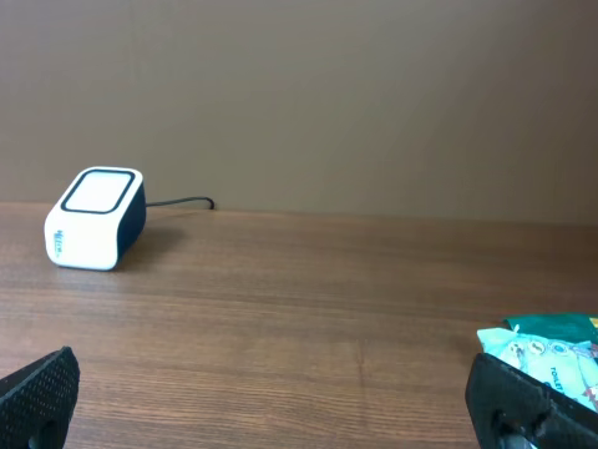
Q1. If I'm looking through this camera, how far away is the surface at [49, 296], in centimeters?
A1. Roughly 40.9 centimeters

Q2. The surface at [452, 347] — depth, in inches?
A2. Roughly 15.1 inches

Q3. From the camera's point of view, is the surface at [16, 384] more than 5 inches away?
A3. Nope

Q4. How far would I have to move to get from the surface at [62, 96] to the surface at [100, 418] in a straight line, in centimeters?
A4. Roughly 45.7 centimeters

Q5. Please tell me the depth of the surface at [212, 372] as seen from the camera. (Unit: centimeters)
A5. Roughly 33.5 centimeters

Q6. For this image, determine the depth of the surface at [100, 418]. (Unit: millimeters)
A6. Roughly 286 millimeters

